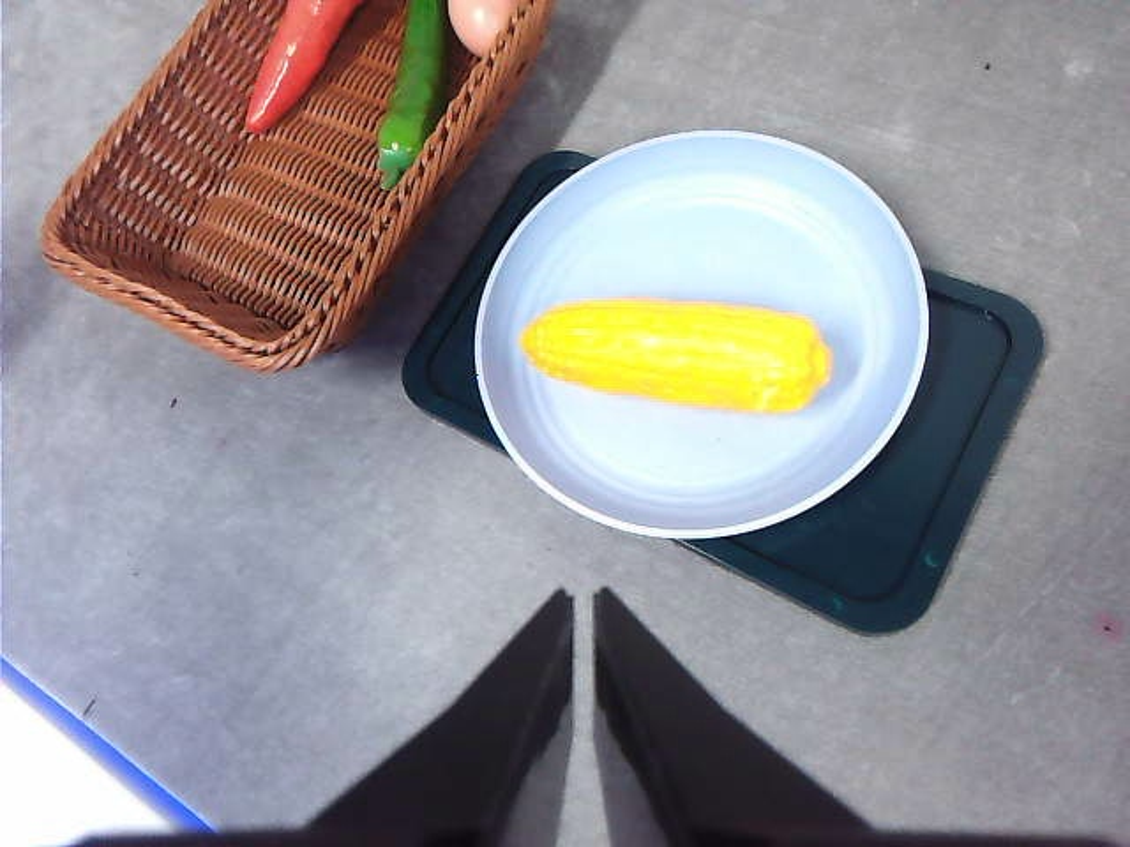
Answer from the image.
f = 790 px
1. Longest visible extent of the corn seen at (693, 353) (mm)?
135
